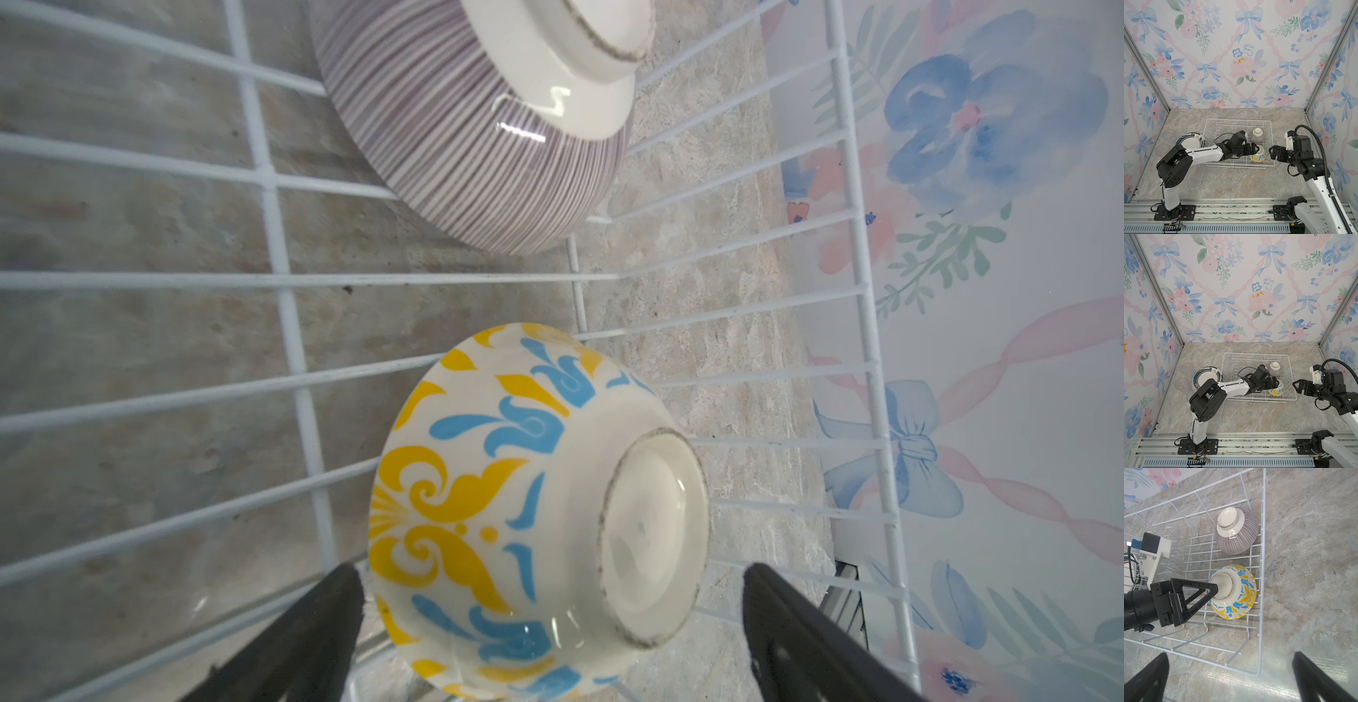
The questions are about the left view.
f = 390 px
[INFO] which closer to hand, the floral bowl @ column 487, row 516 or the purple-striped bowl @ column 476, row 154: floral bowl
